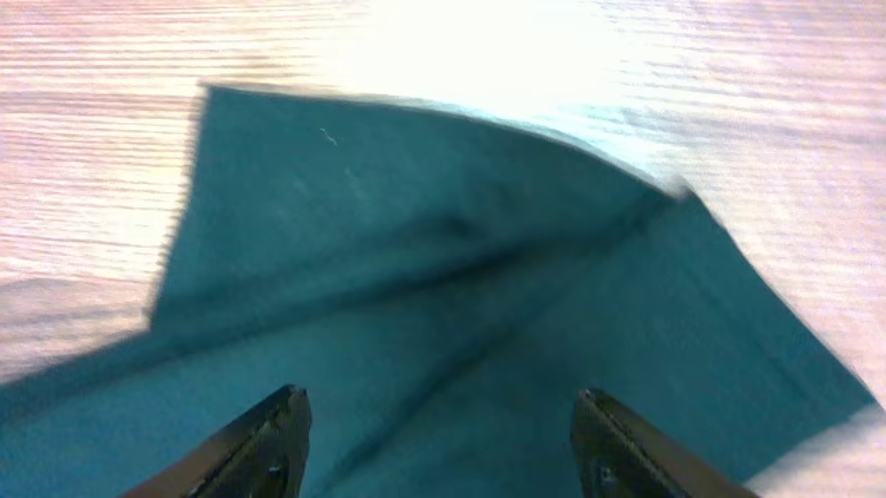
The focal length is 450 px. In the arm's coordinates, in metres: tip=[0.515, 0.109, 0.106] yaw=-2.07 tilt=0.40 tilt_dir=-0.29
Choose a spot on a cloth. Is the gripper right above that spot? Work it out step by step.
Cloth: pixel (457, 277)
Spot straight below the gripper: (460, 317)
Gap right in the image: about -0.002 m
Gap up in the image: about 0.017 m
Image right, in the arm's axes = (cos(yaw), sin(yaw)) = (cos(-2.07), sin(-2.07)) = (-0.479, -0.878)
Image up, in the arm's axes = (-sin(yaw), cos(yaw)) = (0.878, -0.479)
Move = gap right * image right + gap up * image up = -0.002 * (-0.479, -0.878) + 0.017 * (0.878, -0.479) = (0.016, -0.006) m
Target = tip + move = (0.515, 0.109) + (0.016, -0.006) = (0.531, 0.103) m
Distance to move = sqrt(0.016^2 + (-0.006)^2) = 0.017 m
Lined up (within 0.02 m)? 0.017 < 0.02, so yes
